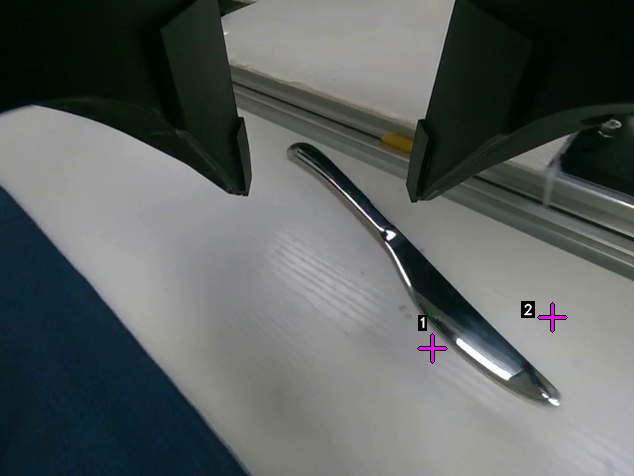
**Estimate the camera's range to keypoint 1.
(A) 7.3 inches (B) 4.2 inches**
(A) 7.3 inches

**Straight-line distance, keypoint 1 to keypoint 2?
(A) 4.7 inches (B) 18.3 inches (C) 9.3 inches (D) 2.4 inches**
(D) 2.4 inches

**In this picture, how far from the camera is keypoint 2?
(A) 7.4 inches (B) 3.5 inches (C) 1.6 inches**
(A) 7.4 inches

